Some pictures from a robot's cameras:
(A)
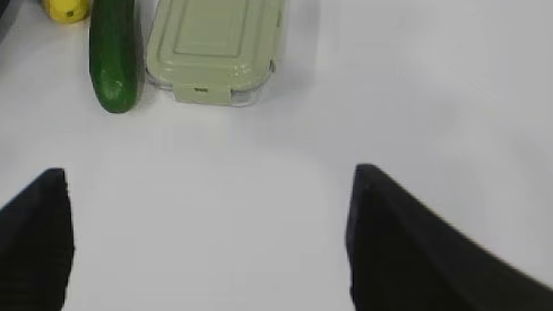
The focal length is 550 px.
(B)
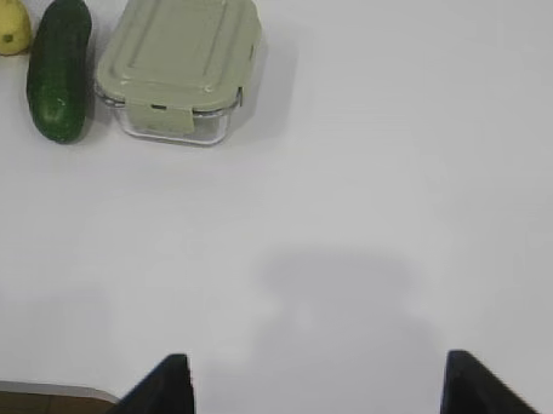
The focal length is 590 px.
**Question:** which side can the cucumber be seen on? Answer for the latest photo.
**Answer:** left

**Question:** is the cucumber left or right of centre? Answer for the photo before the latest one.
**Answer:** left

